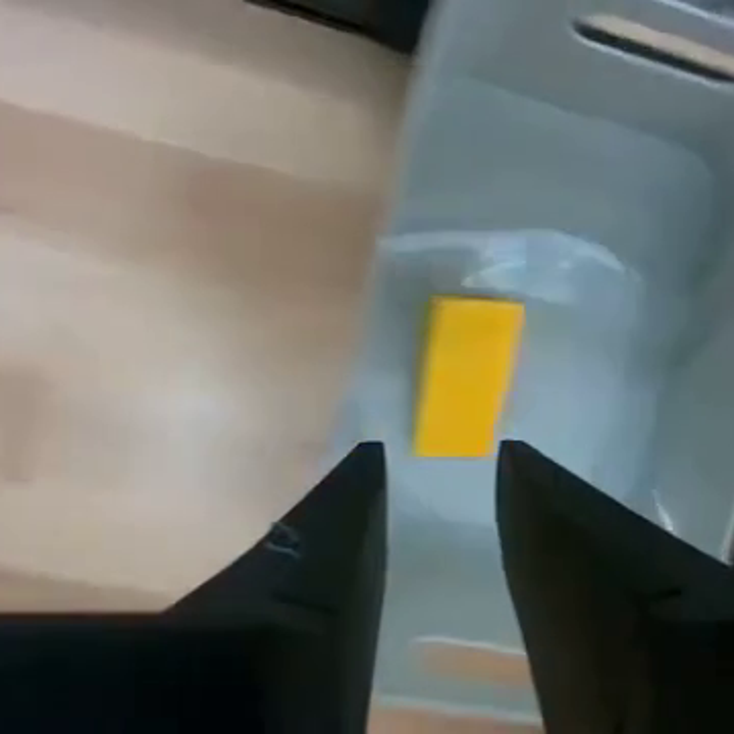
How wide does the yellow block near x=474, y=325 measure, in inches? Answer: 1.2 in
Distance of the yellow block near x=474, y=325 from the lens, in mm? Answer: 226 mm
